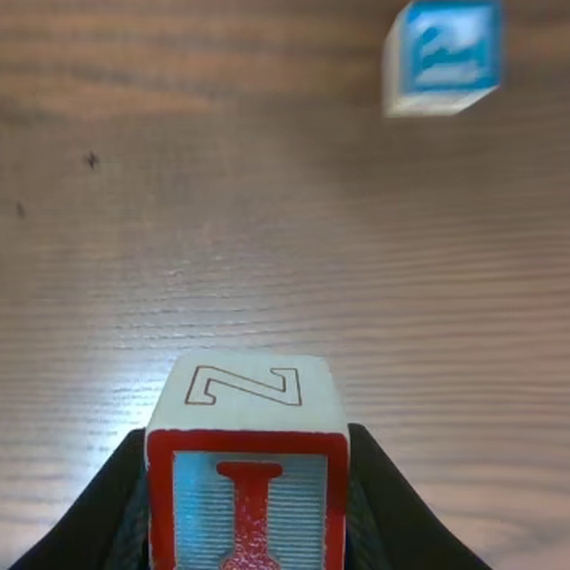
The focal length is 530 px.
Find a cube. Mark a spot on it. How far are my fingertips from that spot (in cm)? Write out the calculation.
Where the fingertips would meet: pixel (236, 469), depth ≈ 9.5 cm
Cube: pixel (247, 435), depth ≈ 7.6 cm
Ahead = object depth − fingertip depth = 7.6 − 9.5 = -1.9 cm
Right of the fingertips ≈ 0.2 cm
Down from the fingertips ≈ -1.2 cm
Total distance = √(ahead² + right² + down²) = √((-1.9)² + 0.2² + (-1.2)²) = 2.3 cm
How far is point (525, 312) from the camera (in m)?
0.208
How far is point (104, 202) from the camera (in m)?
0.221
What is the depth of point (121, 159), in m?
0.218
